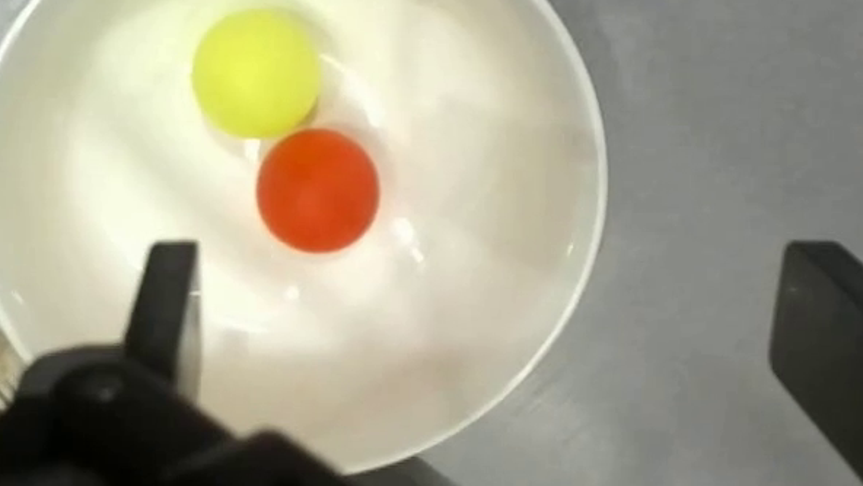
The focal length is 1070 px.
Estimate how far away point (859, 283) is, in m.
0.139
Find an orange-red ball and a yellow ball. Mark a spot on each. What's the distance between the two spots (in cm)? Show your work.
Orange-red ball: at (318, 189), depth ≈ 32.8 cm
Yellow ball: at (257, 75), depth ≈ 31.6 cm
Offset in the image plane ≈ 3.9 cm
Depth offset = 32.8 − 31.6 = 1.2 cm
Distance = √(offset in the image plane² + depth offset²) = √(3.9² + 1.2²) = 4.1 cm
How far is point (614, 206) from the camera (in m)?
0.375
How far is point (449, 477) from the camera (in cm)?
40.9
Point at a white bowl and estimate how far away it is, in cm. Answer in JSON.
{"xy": [490, 165], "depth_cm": 33.3}
